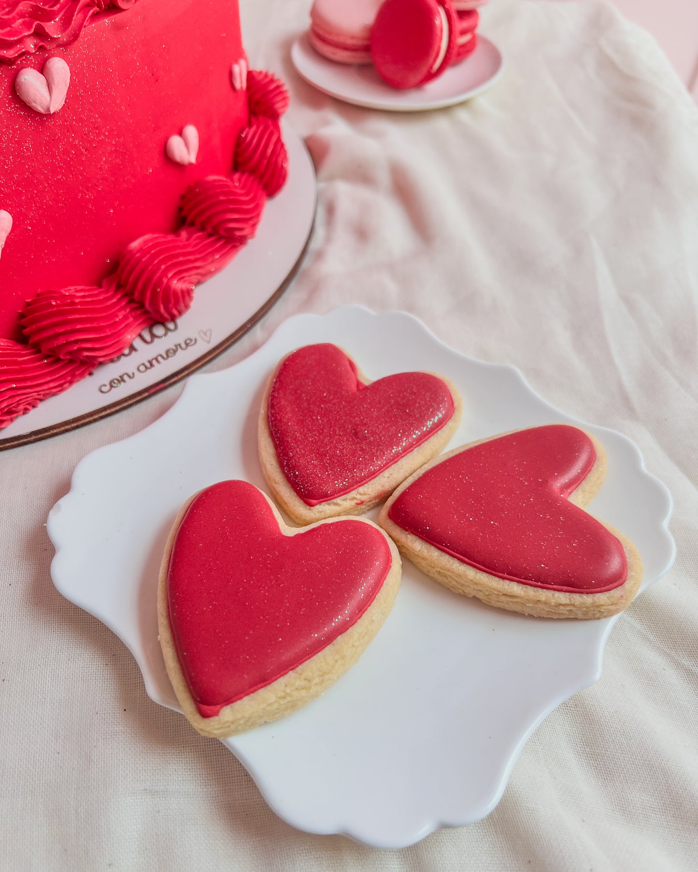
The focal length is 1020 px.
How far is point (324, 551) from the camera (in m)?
0.304
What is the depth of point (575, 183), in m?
0.472
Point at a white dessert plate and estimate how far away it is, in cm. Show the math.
Location: (431, 638)
Edge pixels: (126, 441), (535, 724)
Size in the image = √((535 − 126)² + (724 − 441)²) = 497 px
Physical size ≈ 14.8 cm
Distance = focal length × physical size / size in the image = 1020 × 14.8 / 497 = 30.4 cm
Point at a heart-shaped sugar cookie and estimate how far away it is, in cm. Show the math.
Location: (518, 524)
Edge pixels: (400, 487), (639, 563)
Size in the image = √((639 − 400)² + (563 − 487)²) = 251 px
Physical size ≈ 7.7 cm
Distance = focal length × physical size / size in the image = 1020 × 7.7 / 251 = 31.3 cm
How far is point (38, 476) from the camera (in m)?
0.350
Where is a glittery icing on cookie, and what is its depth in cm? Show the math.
Location: (346, 420)
Edge pixels: (271, 432), (453, 403)
Size in the image = √((453 − 271)² + (432 − 403)²) = 184 px
Physical size ≈ 6.1 cm
Distance = focal length × physical size / size in the image = 1020 × 6.1 / 184 = 33.8 cm
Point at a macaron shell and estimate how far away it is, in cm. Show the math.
Location: (339, 49)
Edge pixels: (308, 40), (370, 59)
Size in the image = √((370 − 308)² + (59 − 40)²) = 65 px
Physical size ≈ 3.3 cm
Distance = focal length × physical size / size in the image = 1020 × 3.3 / 65 = 51.8 cm
